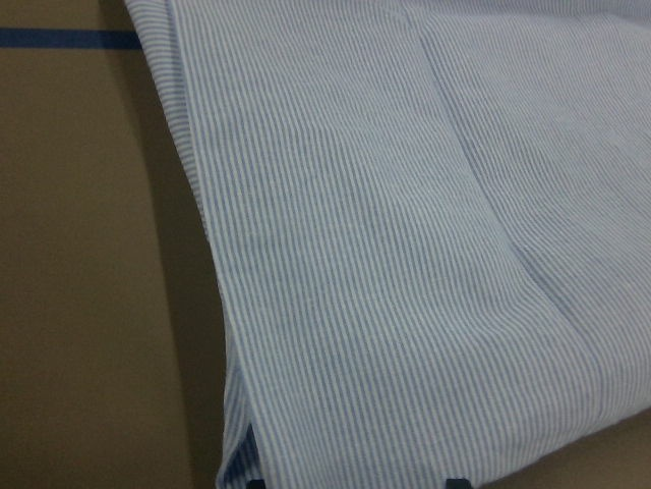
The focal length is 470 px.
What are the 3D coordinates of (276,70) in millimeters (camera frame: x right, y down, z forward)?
(-22, -77, 206)

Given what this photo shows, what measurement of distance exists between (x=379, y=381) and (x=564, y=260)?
109 millimetres

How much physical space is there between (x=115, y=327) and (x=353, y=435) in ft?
0.30

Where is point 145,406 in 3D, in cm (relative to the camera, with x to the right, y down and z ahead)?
(-6.3, 5.6, 16.5)

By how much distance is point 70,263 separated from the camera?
0.17m

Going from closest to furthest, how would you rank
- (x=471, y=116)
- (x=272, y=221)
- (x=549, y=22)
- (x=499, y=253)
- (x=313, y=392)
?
(x=313, y=392) → (x=272, y=221) → (x=499, y=253) → (x=471, y=116) → (x=549, y=22)

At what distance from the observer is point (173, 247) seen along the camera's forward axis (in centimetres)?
18.5

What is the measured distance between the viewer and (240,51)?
0.667 ft

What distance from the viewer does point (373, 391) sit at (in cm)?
15.7

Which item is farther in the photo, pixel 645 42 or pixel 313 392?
pixel 645 42

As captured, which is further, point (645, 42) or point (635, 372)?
point (645, 42)

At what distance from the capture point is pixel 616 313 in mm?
200

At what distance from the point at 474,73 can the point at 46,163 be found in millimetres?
210

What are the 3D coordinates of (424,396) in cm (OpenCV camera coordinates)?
(3.3, 5.0, 16.0)

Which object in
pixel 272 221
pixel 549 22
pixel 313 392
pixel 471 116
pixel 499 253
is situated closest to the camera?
pixel 313 392

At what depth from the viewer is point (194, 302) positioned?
0.18 meters

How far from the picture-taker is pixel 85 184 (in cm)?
18.3

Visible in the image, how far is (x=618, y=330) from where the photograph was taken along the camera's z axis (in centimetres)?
19.6

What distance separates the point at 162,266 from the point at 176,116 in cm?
6.0

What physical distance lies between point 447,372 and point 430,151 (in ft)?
0.35

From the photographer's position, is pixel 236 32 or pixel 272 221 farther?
pixel 236 32

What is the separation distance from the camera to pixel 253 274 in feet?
0.56

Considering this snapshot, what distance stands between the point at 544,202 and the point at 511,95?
0.06 m
